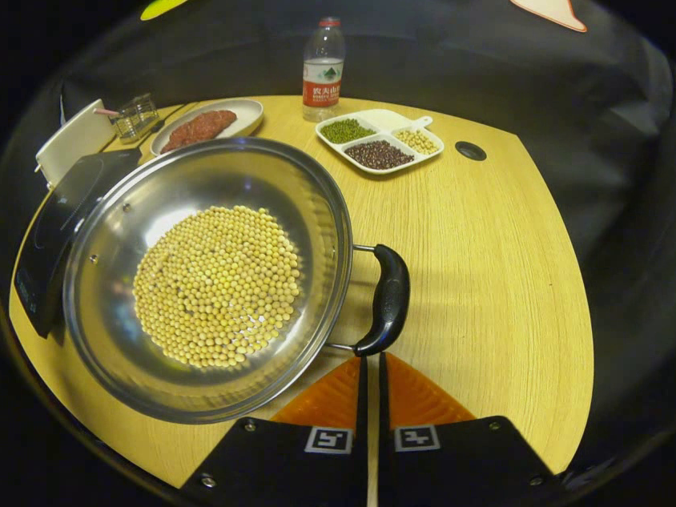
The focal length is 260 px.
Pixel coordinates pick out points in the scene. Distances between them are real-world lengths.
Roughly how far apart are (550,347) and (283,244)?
292 millimetres

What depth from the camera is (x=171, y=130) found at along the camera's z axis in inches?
14.09

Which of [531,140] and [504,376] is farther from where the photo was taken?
[531,140]

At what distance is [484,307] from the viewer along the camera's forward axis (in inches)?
8.24

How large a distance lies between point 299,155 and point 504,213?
0.259 metres

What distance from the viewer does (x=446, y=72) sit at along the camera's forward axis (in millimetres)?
337

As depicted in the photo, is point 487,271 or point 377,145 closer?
point 487,271

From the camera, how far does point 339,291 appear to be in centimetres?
13.8

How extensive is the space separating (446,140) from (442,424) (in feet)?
1.410

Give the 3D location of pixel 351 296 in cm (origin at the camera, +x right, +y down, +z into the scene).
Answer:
(1.1, 4.2, 21.9)

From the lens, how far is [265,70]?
402 mm

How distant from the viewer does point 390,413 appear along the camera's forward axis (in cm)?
8.1

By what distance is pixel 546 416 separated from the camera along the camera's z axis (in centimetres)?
13.6

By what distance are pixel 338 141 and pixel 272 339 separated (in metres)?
0.295

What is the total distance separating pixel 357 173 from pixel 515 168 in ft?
0.891

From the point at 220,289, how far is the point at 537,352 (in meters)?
0.307

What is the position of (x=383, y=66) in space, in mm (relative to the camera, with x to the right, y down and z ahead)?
(71, -404, 358)

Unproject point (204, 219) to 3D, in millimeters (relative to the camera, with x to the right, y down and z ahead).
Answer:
(-140, -40, 240)

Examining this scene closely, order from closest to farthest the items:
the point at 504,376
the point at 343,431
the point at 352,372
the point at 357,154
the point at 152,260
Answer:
1. the point at 343,431
2. the point at 352,372
3. the point at 504,376
4. the point at 152,260
5. the point at 357,154

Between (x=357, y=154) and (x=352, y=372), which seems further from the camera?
(x=357, y=154)

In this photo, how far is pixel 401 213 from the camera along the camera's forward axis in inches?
10.67

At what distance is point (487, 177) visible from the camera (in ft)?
1.022

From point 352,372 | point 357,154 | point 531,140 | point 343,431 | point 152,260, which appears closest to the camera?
point 343,431
